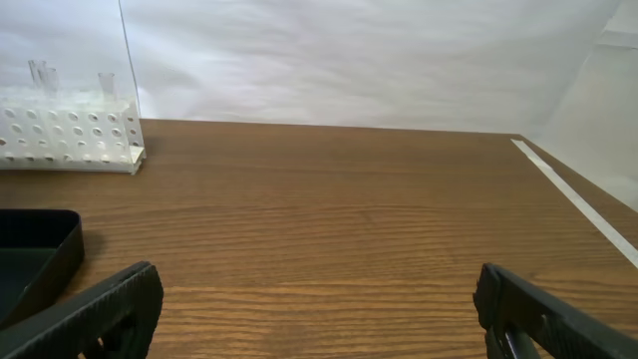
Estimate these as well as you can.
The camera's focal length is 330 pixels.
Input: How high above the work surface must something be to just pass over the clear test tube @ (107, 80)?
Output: 12.3cm.
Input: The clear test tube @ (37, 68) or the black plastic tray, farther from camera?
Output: The clear test tube.
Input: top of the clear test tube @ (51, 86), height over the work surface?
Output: 12.5cm.
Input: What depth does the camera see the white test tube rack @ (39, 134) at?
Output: 39.8cm.
